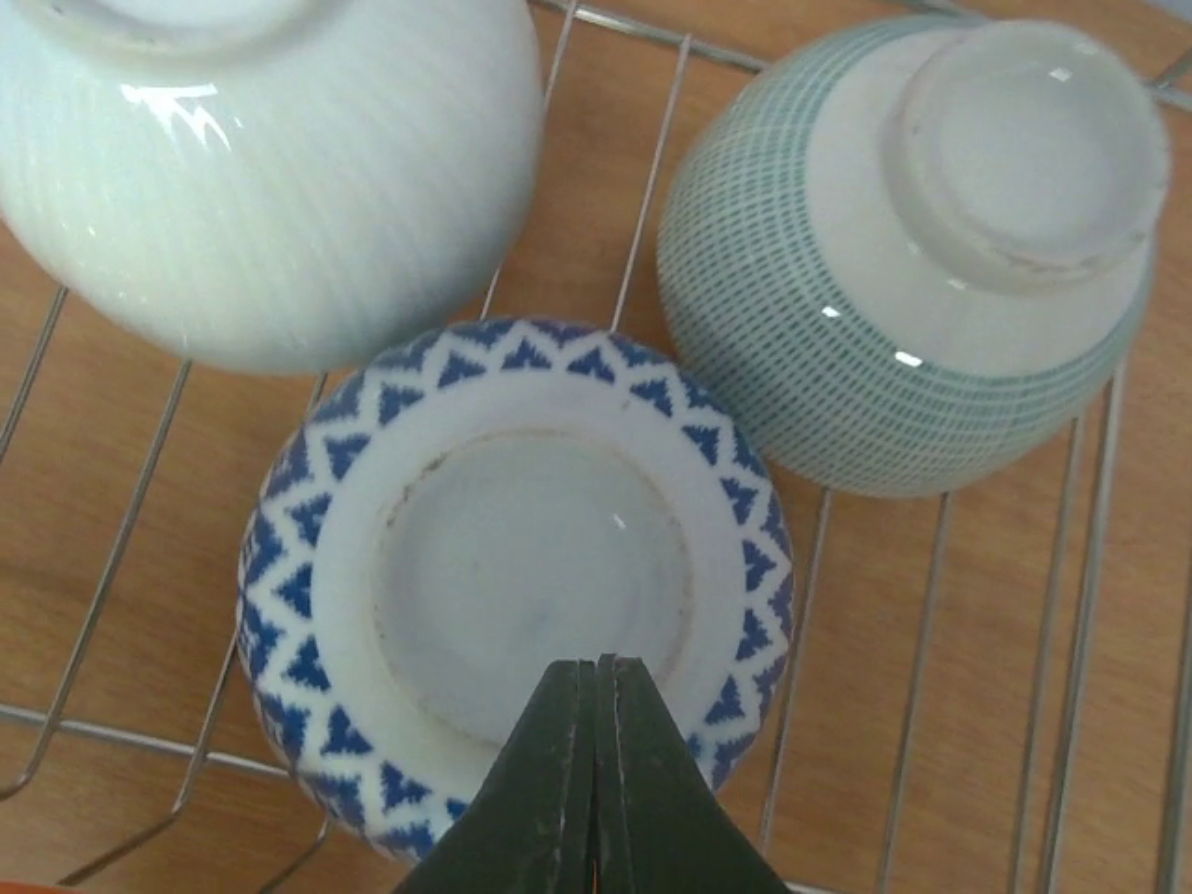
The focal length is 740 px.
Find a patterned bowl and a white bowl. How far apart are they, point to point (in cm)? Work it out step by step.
Patterned bowl: pixel (518, 494), depth: about 11.6 cm
White bowl: pixel (274, 185), depth: about 11.0 cm
Gap across the image: about 6.0 cm
Depth gap = 11.6 - 11.0 = 0.6 cm
Straight-line distance = sqrt(gap across the image^2 + depth gap^2) = sqrt(6.0^2 + 0.6^2) = 6.0 cm
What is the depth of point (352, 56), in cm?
10.8
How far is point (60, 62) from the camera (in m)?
0.104
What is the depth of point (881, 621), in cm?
19.7
